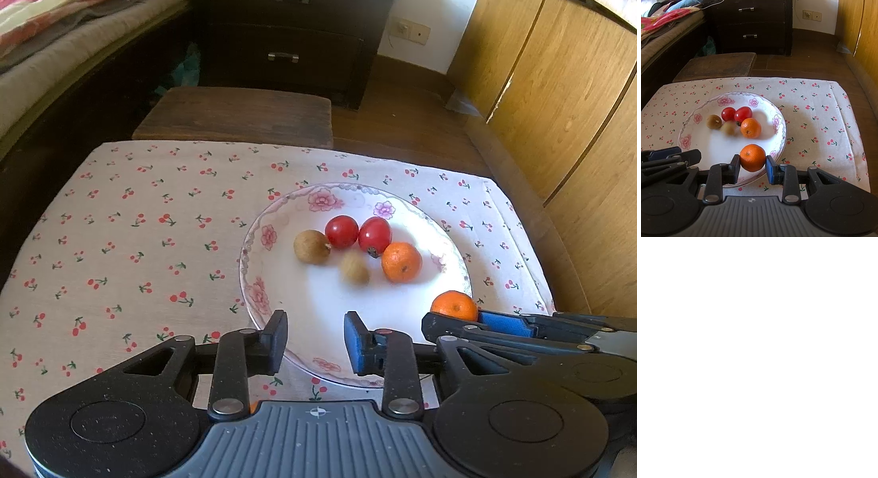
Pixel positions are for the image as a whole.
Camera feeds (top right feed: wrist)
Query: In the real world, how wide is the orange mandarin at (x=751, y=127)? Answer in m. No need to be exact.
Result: About 0.03 m across.
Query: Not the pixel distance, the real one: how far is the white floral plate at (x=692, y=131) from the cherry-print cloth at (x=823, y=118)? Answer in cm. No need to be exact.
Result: Somewhere around 26 cm.
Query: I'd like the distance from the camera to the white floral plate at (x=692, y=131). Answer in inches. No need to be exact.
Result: 10 in, roughly.
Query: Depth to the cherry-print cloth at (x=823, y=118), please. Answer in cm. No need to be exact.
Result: Approximately 24 cm.
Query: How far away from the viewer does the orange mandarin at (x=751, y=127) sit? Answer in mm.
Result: 215 mm or so.
